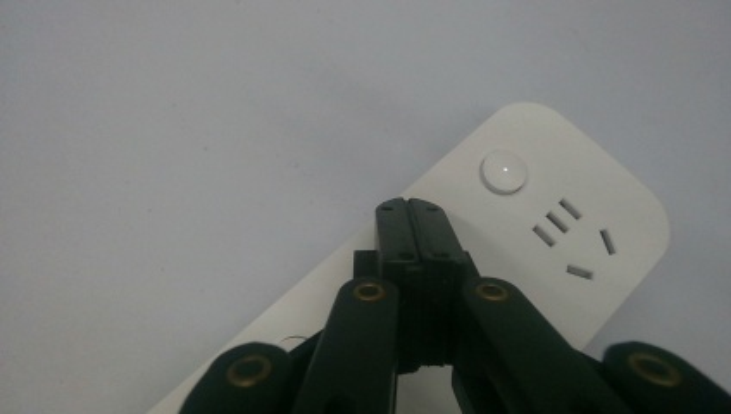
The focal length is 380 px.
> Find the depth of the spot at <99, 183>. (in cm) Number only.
14.6
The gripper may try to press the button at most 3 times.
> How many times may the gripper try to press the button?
The gripper may try at most 3 times.
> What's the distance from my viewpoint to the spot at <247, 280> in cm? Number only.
13.6
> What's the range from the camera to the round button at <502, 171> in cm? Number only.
11.7
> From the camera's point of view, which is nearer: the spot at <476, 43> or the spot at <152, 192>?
spot at <152, 192>
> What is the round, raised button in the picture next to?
The round button is next to a group of socket slots.
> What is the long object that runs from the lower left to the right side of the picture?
A white power strip
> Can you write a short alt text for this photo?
A black gripper with closed jaws over a white power strip on a plain pale surface.
